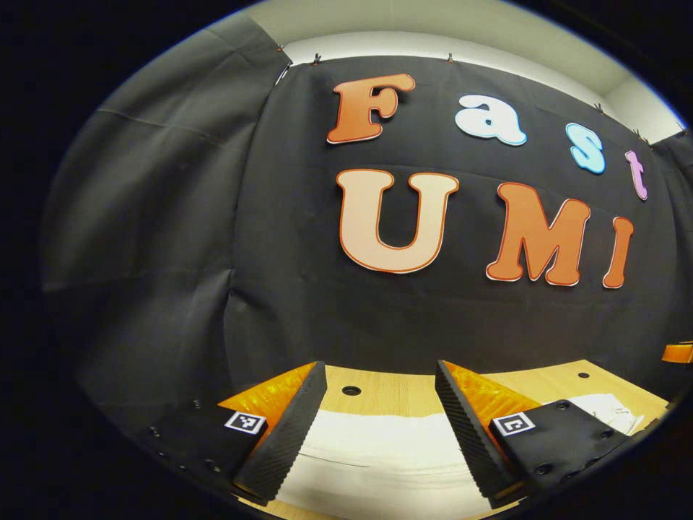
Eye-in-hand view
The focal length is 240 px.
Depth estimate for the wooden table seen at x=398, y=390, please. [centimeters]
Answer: 54.2 centimeters
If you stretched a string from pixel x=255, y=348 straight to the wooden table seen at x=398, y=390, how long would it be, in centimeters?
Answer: 45.3 centimeters
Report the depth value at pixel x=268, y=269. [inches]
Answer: 25.2 inches
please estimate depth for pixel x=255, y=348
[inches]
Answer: 25.2 inches
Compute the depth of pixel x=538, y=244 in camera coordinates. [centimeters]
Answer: 49.5 centimeters
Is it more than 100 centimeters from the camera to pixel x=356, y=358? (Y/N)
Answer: N
